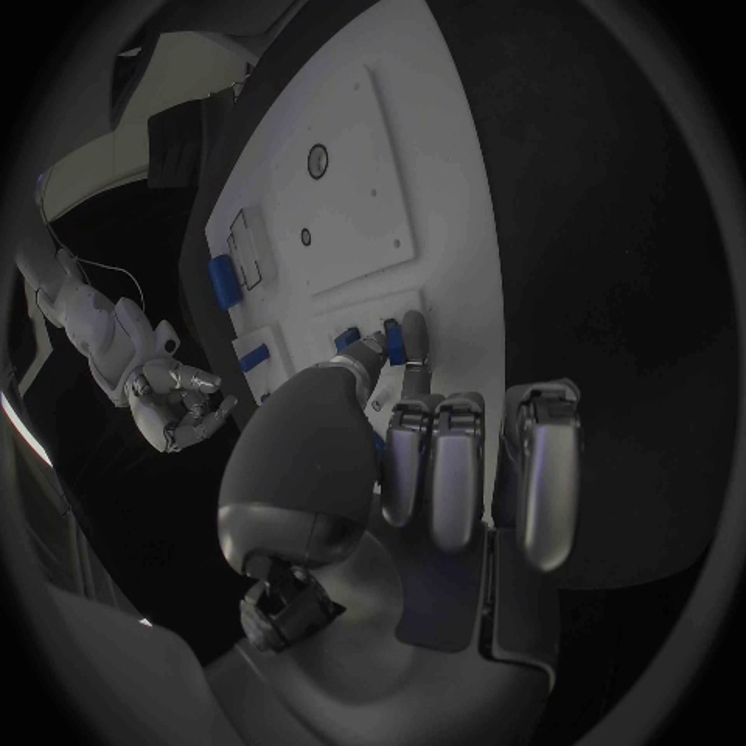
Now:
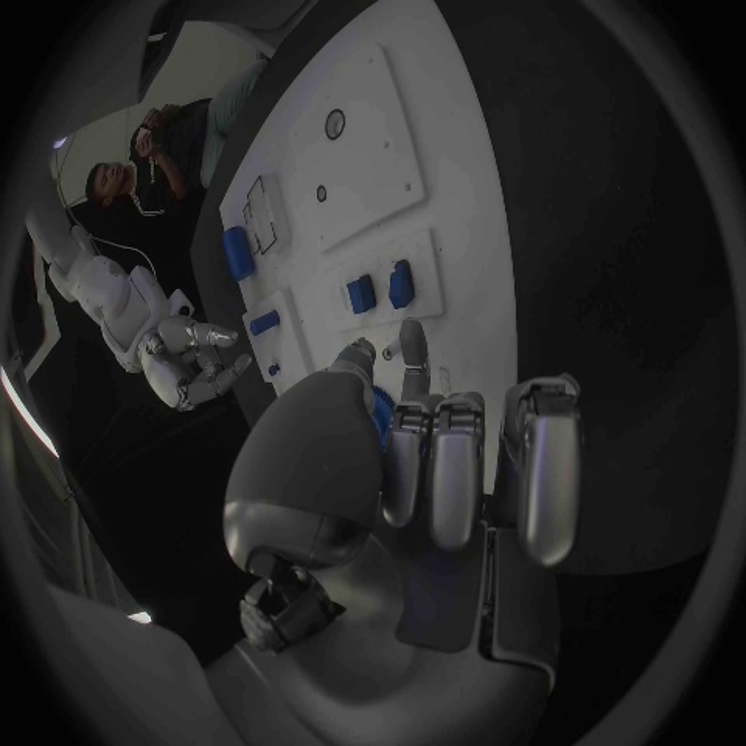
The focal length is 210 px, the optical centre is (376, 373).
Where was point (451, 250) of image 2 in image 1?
[441, 310]
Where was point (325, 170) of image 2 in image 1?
[309, 212]
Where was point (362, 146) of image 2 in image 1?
[348, 191]
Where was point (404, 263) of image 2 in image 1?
[393, 322]
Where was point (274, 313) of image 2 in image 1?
[263, 347]
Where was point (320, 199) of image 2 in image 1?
[305, 243]
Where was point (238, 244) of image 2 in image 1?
[225, 274]
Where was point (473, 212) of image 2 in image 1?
[465, 272]
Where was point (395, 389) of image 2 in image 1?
[385, 430]
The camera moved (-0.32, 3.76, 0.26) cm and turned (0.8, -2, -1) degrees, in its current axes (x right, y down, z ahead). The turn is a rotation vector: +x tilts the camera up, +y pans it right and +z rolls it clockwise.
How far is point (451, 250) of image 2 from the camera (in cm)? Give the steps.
In image 1: (441, 310)
Lens distortion: too large to triangulate
Depth by eye ≈ 13.2 cm
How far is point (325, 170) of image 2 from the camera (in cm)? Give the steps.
In image 1: (309, 212)
Lens distortion: too large to triangulate
Depth by eye ≈ 14.5 cm
